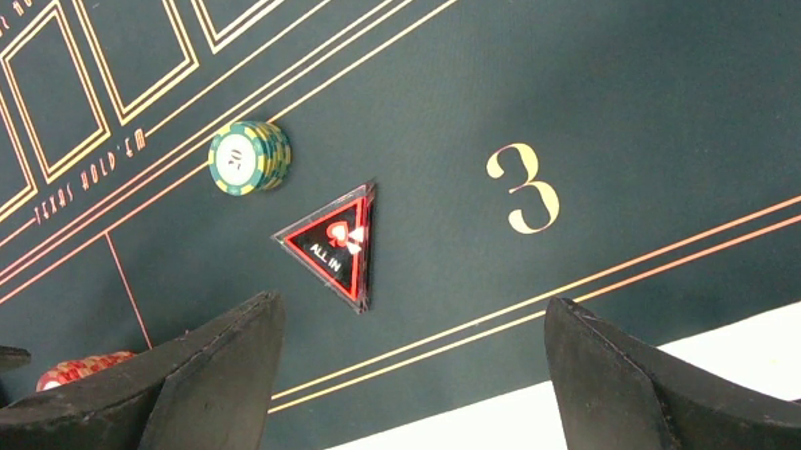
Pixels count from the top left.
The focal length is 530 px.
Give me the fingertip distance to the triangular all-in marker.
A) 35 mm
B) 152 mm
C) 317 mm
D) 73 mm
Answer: B) 152 mm
